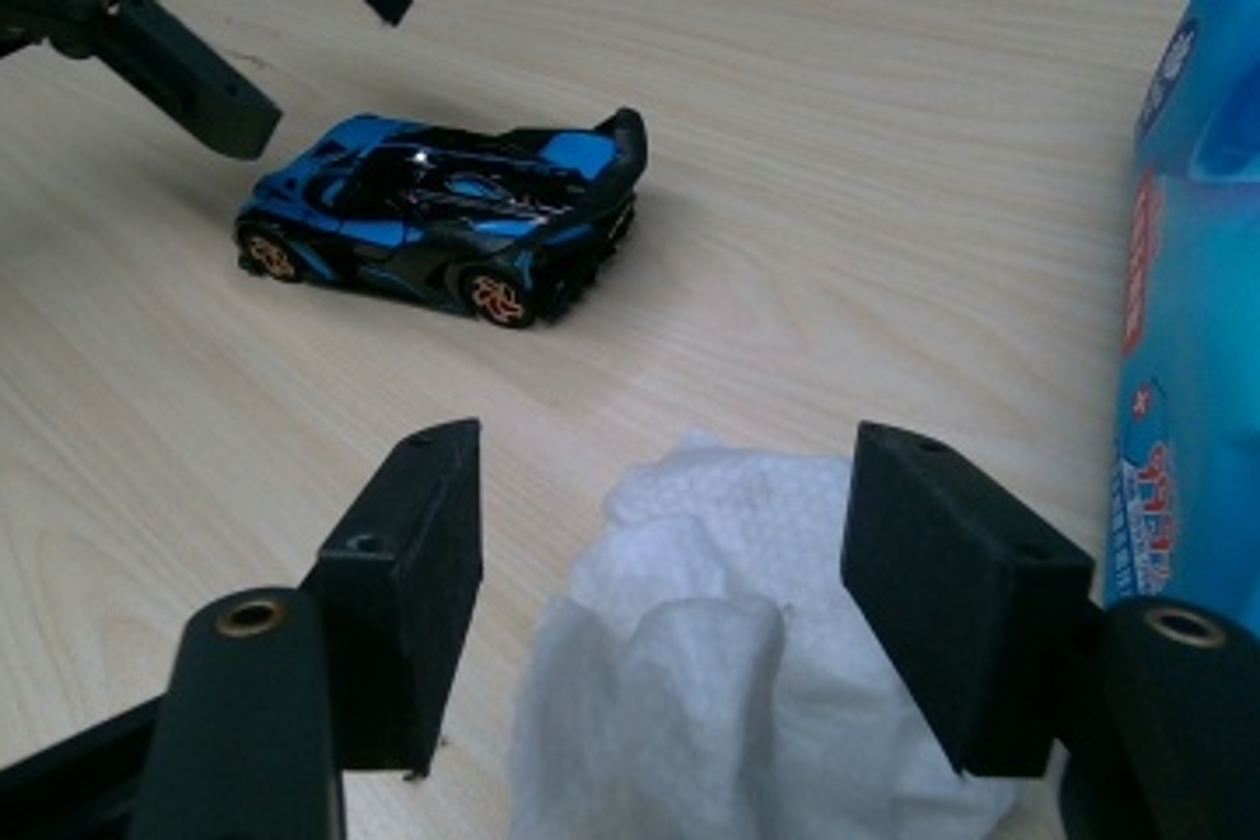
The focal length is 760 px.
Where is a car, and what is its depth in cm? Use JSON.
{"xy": [463, 222], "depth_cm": 21.7}
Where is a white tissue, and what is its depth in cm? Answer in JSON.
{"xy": [719, 719], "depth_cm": 9.2}
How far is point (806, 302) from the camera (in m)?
0.211
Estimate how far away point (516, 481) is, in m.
0.188
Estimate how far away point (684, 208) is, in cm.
24.8
